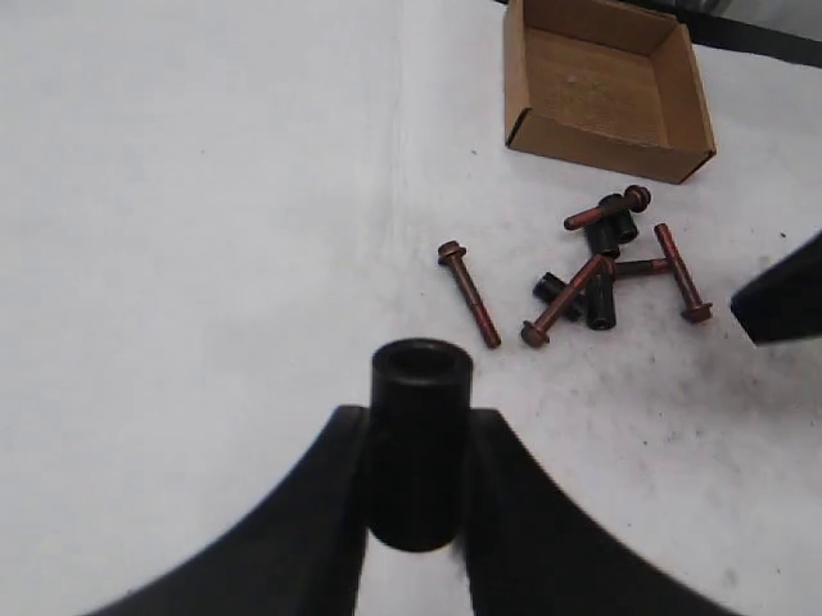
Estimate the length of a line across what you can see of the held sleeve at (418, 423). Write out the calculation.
Physical size ≈ 3.7 cm
Endpoints: (411, 551), (423, 339)
Size in pixels = √((423 − 411)² + (551 − 339)²) = 212 px
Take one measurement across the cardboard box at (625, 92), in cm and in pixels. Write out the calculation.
Physical size ≈ 15.8 cm
Endpoints: (505, 92), (703, 92)
Size in pixels = 703 − 505 = 198 px
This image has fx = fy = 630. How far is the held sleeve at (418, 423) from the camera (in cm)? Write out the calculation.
Depth = focal length × physical size ÷ size in pixels = 630 × 3.7 ÷ 212 = 11.0 cm
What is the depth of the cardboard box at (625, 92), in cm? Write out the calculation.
Depth = focal length × physical size ÷ size in pixels = 630 × 15.8 ÷ 198 = 50.3 cm
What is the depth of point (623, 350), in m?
0.417
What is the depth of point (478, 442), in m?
0.099
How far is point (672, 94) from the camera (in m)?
0.536
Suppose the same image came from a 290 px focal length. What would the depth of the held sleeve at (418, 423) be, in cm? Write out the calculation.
Depth = focal length × physical size ÷ size in pixels = 290 × 3.7 ÷ 212 = 5.1 cm
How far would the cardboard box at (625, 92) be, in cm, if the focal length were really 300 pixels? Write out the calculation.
Depth = focal length × physical size ÷ size in pixels = 300 × 15.8 ÷ 198 = 23.9 cm
